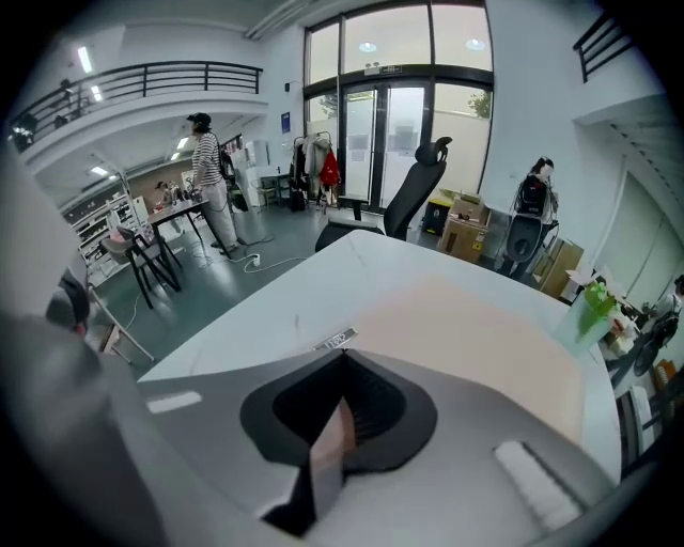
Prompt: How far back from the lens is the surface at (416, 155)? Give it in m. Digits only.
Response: 0.90

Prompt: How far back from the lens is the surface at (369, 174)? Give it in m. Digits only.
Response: 2.75

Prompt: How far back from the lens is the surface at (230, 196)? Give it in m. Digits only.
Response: 1.53

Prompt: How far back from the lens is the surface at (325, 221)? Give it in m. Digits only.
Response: 2.67

